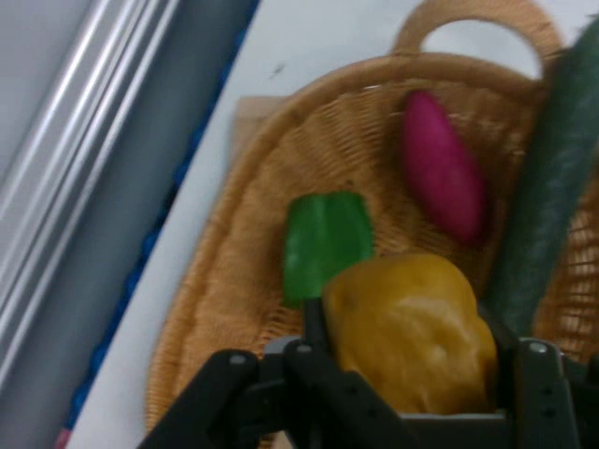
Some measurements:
How long is the magenta sweet potato in reality?
(1) 6.0 cm (2) 9.9 cm
Answer:
(2) 9.9 cm
The magenta sweet potato width?
(1) 4.7 cm (2) 8.7 cm (3) 16.2 cm (4) 30.1 cm
Answer:
(1) 4.7 cm
Could you figure out which of the magenta sweet potato and the yellow bell pepper at column 412, row 331 is farther away?
(1) the magenta sweet potato (2) the yellow bell pepper
Answer:
(1) the magenta sweet potato
How far is the green bell pepper at column 324, row 243 from me, looking through this camera?
(1) 35.8 cm (2) 59.5 cm
Answer:
(1) 35.8 cm
What distance is the long cucumber from the camera at?
(1) 32.1 cm (2) 65.0 cm
Answer:
(1) 32.1 cm
